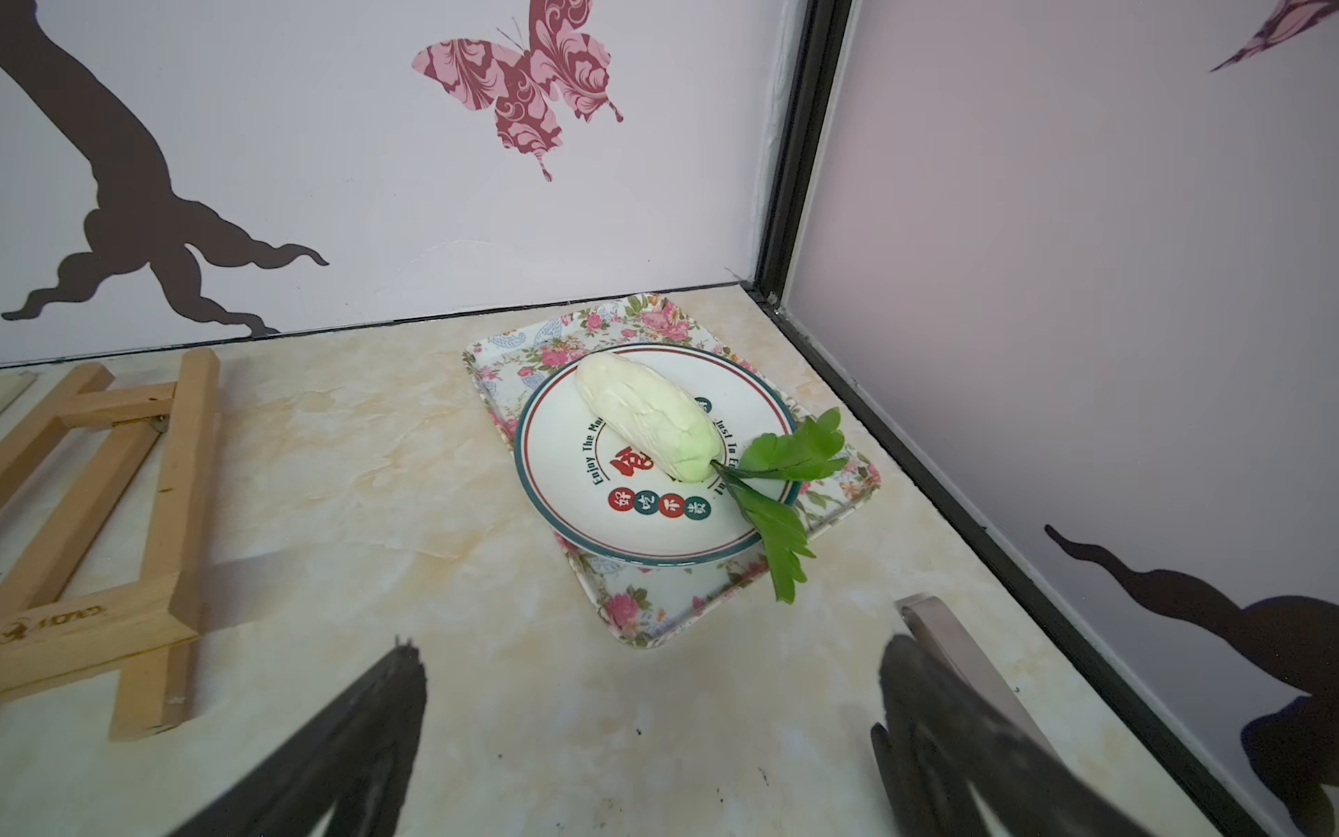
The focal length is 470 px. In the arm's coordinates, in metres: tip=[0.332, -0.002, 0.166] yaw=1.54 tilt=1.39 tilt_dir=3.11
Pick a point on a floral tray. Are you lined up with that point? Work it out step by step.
Floral tray: pixel (648, 602)
Where the gripper would land if lowered vertically: below the picture
Error right in the picture ≈ -0.001 m
Error up in the picture ≈ 0.103 m
Picture right, in the arm's axes = (cos(yaw), sin(yaw)) = (cos(1.54), sin(1.54)) = (0.031, 1.000)
Picture up, in the arm's axes = (-sin(yaw), cos(yaw)) = (-1.000, 0.031)
Move = error right × picture right + error up × picture up = -0.001 × (0.031, 1.000) + 0.103 × (-1.000, 0.031) = (-0.103, 0.002) m
New position = tip + move = (0.332, -0.002) + (-0.103, 0.002) = (0.229, 0.000) m
Length of the move = √((-0.103)² + 0.002²) = 0.103 m
Lined up (within 0.02 m)? 0.103 ≥ 0.02, so no
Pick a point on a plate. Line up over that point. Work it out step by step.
Plate: pixel (634, 515)
Where the gripper would land if lowered vertically: below the picture
Error right in the picture ≈ -0.012 m
Error up in the picture ≈ 0.160 m
Picture right, in the arm's axes = (cos(yaw), sin(yaw)) = (cos(1.54), sin(1.54)) = (0.031, 1.000)
Picture up, in the arm's axes = (-sin(yaw), cos(yaw)) = (-1.000, 0.031)
Move = error right × picture right + error up × picture up = -0.012 × (0.031, 1.000) + 0.160 × (-1.000, 0.031) = (-0.160, -0.007) m
New position = tip + move = (0.332, -0.002) + (-0.160, -0.007) = (0.172, -0.009) m
Length of the move = √((-0.160)² + (-0.007)²) = 0.160 m
Lined up before the move (within 0.02 m)? 0.160 ≥ 0.02, so no
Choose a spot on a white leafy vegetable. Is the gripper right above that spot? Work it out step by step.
White leafy vegetable: pixel (653, 413)
Where the gripper would land if lowered vertically: below the picture
Error right in the picture ≈ -0.001 m
Error up in the picture ≈ 0.207 m
Picture right, in the arm's axes = (cos(yaw), sin(yaw)) = (cos(1.54), sin(1.54)) = (0.031, 1.000)
Picture up, in the arm's axes = (-sin(yaw), cos(yaw)) = (-1.000, 0.031)
Move = error right × picture right + error up × picture up = -0.001 × (0.031, 1.000) + 0.207 × (-1.000, 0.031) = (-0.207, 0.005) m
New position = tip + move = (0.332, -0.002) + (-0.207, 0.005) = (0.125, 0.003) m
Length of the move = √((-0.207)² + 0.005²) = 0.207 m
Lined up (within 0.02 m)? 0.207 ≥ 0.02, so no
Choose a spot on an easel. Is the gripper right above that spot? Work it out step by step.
Easel: pixel (132, 626)
Where the gripper would land if lowered vertically: below the picture
Error right in the picture ≈ -0.233 m
Error up in the picture ≈ 0.063 m
Picture right, in the arm's axes = (cos(yaw), sin(yaw)) = (cos(1.54), sin(1.54)) = (0.031, 1.000)
Picture up, in the arm's axes = (-sin(yaw), cos(yaw)) = (-1.000, 0.031)
Move = error right × picture right + error up × picture up = -0.233 × (0.031, 1.000) + 0.063 × (-1.000, 0.031) = (-0.070, -0.231) m
New position = tip + move = (0.332, -0.002) + (-0.070, -0.231) = (0.262, -0.233) m
Length of the move = √((-0.070)² + (-0.231)²) = 0.241 m
Lined up (within 0.02 m)? 0.241 ≥ 0.02, so no
